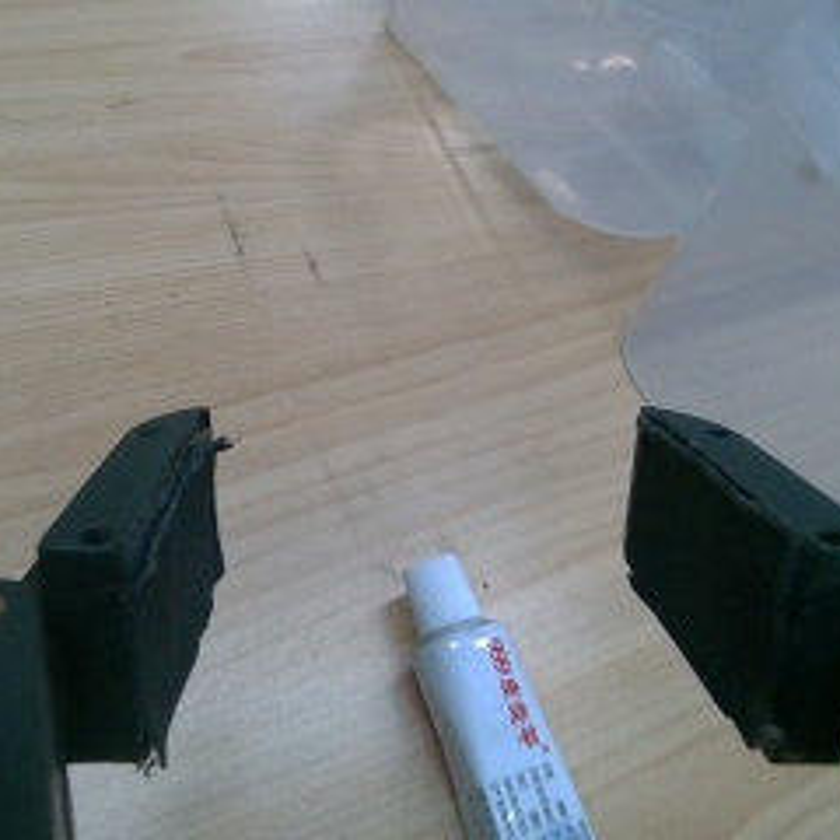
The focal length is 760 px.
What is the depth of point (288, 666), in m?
0.172
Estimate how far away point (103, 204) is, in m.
0.246
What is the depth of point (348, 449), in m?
0.206
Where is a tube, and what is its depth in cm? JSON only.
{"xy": [509, 775], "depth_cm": 14.8}
